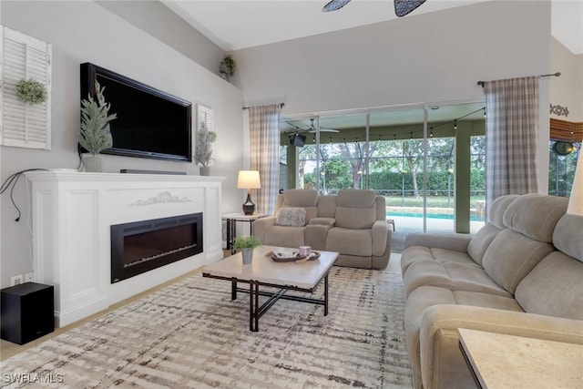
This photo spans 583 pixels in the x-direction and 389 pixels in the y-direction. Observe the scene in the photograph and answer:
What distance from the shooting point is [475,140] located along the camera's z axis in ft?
15.3

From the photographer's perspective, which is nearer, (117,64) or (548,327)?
(548,327)

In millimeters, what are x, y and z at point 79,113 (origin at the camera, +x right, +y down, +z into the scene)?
(-1974, -755, 2693)

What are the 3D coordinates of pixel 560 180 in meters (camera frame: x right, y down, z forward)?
(5.09, -0.26, 5.47)

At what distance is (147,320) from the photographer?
7.64ft

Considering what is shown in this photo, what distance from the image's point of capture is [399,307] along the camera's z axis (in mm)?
2564

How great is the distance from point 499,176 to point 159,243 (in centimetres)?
454

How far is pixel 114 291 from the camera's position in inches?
105

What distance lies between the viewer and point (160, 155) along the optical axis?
3559 mm

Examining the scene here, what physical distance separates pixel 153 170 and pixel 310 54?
327 cm

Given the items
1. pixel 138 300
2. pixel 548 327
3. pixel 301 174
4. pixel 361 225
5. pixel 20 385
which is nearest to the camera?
pixel 548 327

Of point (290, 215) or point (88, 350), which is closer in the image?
point (88, 350)

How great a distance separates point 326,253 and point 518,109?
345cm

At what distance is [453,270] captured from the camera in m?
2.15

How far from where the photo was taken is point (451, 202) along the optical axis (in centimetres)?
487

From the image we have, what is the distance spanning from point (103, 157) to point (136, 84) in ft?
2.93

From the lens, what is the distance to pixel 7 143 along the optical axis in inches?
84.9

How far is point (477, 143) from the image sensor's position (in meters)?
4.64

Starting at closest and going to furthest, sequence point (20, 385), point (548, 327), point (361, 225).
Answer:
point (548, 327)
point (20, 385)
point (361, 225)

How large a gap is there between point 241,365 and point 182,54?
13.5ft

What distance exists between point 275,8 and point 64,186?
143 inches

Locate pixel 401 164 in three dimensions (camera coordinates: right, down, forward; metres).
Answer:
(1.89, -0.52, 4.98)

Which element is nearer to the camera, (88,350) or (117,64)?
(88,350)
